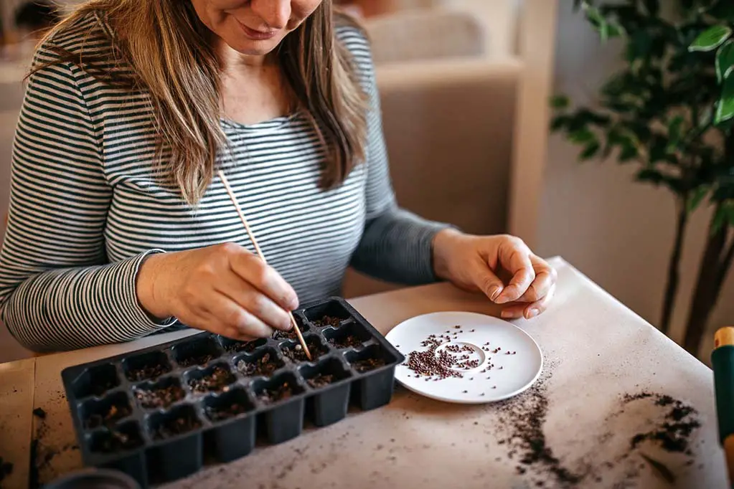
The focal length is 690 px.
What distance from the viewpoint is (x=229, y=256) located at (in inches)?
31.4

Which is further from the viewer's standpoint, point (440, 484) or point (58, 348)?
point (58, 348)

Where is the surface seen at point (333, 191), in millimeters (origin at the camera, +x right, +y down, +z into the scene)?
(-55, -89, 1151)

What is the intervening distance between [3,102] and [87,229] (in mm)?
887

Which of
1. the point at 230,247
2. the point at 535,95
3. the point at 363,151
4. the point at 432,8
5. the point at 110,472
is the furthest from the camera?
the point at 432,8

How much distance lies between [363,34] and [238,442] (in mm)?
806

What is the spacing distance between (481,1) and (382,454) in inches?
98.9

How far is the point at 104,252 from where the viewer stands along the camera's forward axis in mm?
1044

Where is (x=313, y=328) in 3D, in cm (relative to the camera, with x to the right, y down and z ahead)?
(-7, 10, 86)

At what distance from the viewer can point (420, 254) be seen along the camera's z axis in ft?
3.81

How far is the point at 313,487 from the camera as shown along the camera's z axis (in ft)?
2.28

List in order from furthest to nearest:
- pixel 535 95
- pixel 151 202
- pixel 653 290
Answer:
pixel 653 290, pixel 535 95, pixel 151 202

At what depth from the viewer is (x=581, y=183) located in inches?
68.9

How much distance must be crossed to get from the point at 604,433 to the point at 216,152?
644 millimetres

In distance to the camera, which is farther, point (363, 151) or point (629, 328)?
point (363, 151)

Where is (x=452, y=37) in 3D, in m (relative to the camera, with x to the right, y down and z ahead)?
(0.25, -0.61, 2.04)

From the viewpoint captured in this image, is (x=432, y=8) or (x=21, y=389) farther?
(x=432, y=8)

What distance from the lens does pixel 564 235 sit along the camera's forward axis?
182 centimetres

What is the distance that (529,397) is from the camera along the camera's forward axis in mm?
826

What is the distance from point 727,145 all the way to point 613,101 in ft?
0.90

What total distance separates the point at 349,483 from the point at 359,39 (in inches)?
32.0

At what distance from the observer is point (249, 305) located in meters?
0.78

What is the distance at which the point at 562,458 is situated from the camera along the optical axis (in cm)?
73
